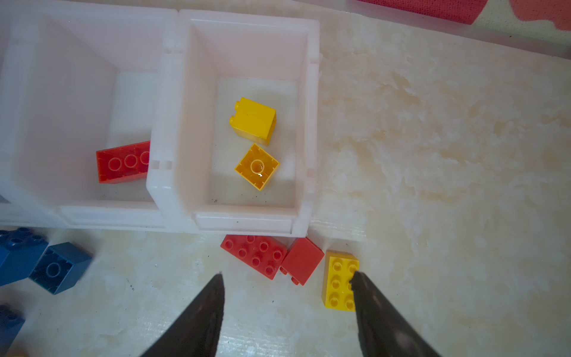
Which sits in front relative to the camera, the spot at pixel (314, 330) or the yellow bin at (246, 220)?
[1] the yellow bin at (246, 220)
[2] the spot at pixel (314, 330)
1
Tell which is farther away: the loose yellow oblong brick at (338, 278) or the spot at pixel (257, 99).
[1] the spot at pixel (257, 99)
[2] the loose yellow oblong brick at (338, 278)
1
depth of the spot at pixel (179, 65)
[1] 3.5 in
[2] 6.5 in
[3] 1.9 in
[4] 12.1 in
2
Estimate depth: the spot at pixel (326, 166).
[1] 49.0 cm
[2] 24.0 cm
2
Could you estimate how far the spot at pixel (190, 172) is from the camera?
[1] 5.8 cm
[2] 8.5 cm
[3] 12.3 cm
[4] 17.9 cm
4
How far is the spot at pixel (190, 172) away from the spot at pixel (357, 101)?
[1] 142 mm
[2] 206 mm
2
